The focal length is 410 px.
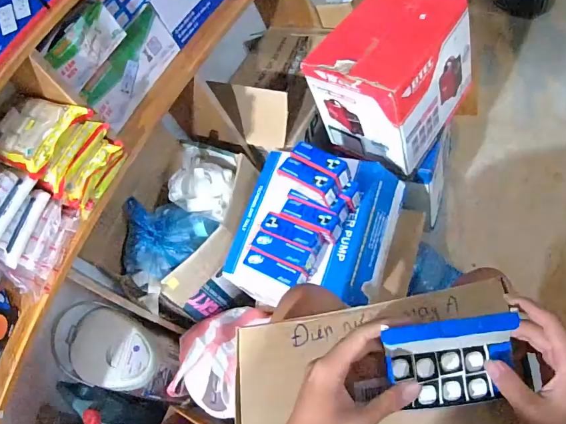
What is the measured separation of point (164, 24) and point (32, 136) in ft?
1.30

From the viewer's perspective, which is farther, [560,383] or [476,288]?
[476,288]

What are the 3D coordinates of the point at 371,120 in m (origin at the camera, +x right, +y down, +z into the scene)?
(0.180, -0.189, 0.813)

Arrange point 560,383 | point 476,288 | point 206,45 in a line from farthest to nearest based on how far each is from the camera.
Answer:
point 206,45 > point 476,288 > point 560,383

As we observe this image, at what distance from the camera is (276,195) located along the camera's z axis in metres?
0.86

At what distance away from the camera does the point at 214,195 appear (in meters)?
0.94

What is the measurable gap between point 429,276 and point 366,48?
552 mm

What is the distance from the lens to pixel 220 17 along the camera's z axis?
897 millimetres

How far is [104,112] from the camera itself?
0.74m

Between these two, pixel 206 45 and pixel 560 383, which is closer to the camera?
pixel 560 383

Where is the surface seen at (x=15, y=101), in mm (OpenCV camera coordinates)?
(-505, -215, 638)

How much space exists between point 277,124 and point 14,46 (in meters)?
0.61

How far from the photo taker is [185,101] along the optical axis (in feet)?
3.39

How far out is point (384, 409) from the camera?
290 mm

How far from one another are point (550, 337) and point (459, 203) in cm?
94.6

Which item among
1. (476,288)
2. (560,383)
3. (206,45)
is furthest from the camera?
(206,45)

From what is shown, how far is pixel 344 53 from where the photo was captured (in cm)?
79.5

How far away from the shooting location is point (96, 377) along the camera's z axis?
826 millimetres

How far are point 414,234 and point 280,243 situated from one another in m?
0.35

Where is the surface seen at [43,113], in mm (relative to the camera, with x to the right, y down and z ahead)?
(-406, -172, 600)

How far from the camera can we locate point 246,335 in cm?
43.9

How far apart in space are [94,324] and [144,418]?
0.930 feet
